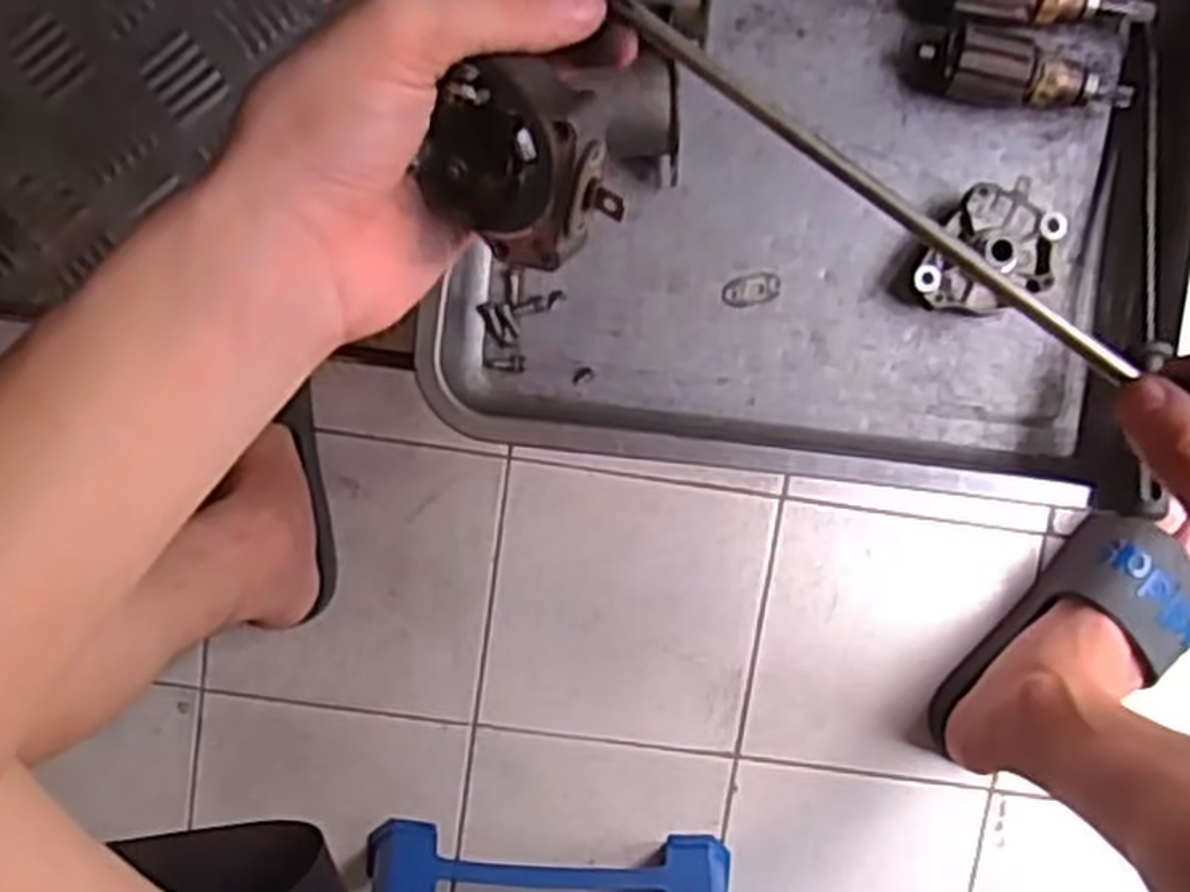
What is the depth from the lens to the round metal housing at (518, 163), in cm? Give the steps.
Edge pixels: (518, 56), (518, 270)
Physical size across the line of sight ≈ 6.1 cm
Apparent size = 270 − 56 = 214 px
Focal length ≈ 1070 px
Depth = focal length × physical size ÷ apparent size = 1070 × 6.1 ÷ 214 = 30.5 cm
